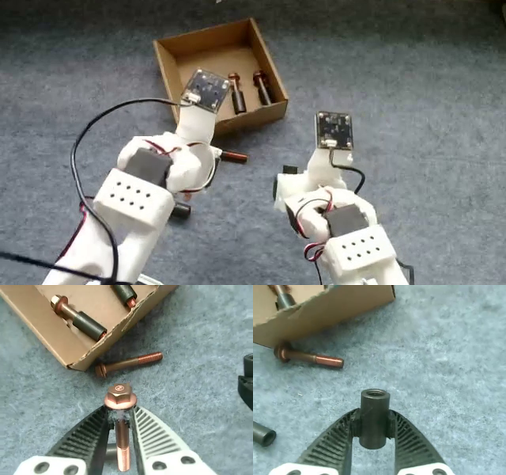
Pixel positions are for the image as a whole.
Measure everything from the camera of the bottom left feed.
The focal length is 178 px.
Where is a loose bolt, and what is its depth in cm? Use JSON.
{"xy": [128, 363], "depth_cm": 19.5}
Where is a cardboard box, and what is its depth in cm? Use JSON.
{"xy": [43, 337], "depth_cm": 15.5}
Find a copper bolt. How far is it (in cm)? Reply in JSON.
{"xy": [120, 397], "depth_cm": 11.4}
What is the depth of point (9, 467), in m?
0.206
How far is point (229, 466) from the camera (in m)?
0.195
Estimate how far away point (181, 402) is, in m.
0.200
